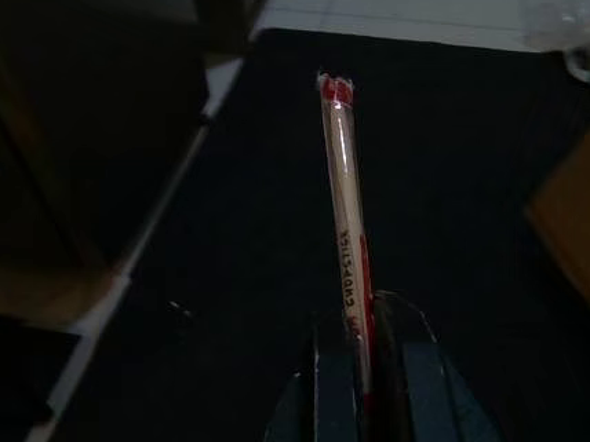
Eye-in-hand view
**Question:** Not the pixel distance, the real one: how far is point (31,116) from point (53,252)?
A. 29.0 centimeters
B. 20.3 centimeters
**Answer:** A

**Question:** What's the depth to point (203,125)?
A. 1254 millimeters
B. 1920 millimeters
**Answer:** A

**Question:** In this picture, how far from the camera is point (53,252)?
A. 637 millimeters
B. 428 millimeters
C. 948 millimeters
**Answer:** C

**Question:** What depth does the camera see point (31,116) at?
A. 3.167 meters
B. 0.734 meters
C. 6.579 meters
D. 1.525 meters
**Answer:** B

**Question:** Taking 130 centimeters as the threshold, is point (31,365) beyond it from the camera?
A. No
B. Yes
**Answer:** A

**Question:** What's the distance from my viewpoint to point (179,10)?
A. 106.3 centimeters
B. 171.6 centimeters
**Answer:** A

